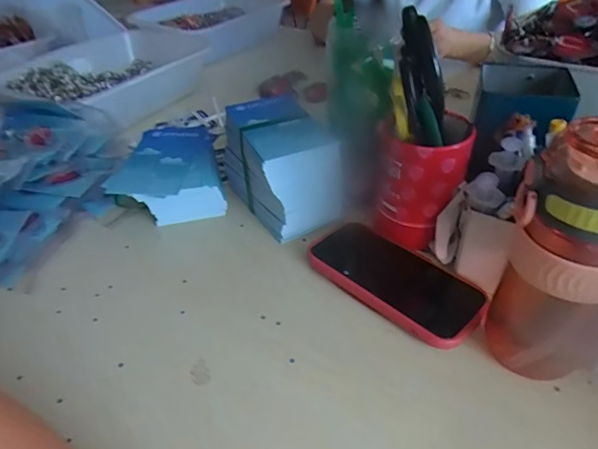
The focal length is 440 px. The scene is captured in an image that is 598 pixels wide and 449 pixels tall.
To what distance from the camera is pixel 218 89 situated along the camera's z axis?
94.6 centimetres

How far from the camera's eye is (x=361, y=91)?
46.7cm

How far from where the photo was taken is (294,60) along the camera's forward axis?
45.49 inches

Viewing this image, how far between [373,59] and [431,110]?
10.1 centimetres

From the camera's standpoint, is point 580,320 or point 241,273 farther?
point 241,273

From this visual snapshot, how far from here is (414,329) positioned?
14.65 inches

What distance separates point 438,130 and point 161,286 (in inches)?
11.85

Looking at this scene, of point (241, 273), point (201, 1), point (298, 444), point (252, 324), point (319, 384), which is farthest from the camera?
point (201, 1)

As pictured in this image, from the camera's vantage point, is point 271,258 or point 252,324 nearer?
point 252,324

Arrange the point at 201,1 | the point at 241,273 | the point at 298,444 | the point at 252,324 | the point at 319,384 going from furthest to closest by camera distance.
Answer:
1. the point at 201,1
2. the point at 241,273
3. the point at 252,324
4. the point at 319,384
5. the point at 298,444

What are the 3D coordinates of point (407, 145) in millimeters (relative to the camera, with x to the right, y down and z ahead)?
(99, -72, 397)

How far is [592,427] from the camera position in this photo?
0.307m

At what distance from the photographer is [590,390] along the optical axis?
1.085 feet

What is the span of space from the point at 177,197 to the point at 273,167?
0.119 meters

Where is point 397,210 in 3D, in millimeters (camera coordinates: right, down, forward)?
(100, -15, 440)

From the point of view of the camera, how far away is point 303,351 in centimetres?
37.1

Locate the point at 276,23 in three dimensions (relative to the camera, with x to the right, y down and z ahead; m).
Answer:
(-0.052, -0.463, 1.005)

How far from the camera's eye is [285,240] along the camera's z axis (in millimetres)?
477

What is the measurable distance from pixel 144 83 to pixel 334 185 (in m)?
0.370

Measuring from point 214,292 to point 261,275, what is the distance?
0.163 ft

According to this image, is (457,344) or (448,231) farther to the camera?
(448,231)

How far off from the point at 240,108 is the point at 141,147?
0.137 m

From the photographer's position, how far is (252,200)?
509 mm
